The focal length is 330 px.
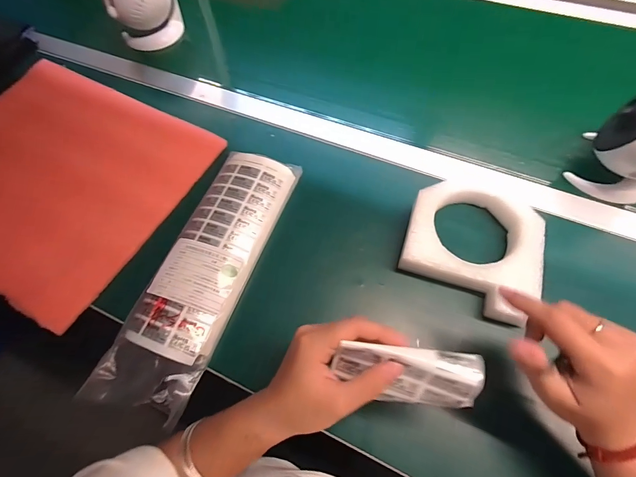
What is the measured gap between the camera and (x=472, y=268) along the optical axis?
36.1cm

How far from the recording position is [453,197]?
0.40 metres

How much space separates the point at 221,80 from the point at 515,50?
89.7cm

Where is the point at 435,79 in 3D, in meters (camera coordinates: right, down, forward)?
(0.271, -0.367, 0.751)

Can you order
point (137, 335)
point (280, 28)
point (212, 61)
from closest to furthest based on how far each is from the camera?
point (137, 335) < point (280, 28) < point (212, 61)

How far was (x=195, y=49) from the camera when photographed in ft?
3.51

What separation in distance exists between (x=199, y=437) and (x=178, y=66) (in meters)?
1.12

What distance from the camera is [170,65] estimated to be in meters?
1.05

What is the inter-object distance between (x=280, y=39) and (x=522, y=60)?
595mm

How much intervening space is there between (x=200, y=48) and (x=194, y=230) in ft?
3.08

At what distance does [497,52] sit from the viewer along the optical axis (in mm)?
697

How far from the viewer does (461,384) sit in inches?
9.55

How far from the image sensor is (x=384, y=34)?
0.73 m

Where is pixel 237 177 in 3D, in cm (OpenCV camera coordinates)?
(-10.9, -8.3, 44.1)

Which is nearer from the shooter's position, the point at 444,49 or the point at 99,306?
the point at 99,306

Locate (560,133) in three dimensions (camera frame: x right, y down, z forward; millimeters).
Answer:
(559, -243, 751)

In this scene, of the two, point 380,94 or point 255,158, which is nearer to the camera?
point 255,158

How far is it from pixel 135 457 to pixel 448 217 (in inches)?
16.50

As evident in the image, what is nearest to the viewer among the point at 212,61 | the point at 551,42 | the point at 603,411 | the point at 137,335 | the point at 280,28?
the point at 603,411

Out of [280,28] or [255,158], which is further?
[280,28]

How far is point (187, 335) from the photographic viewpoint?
1.167 ft

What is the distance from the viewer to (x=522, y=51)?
0.68 m

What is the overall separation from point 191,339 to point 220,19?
3.456 ft
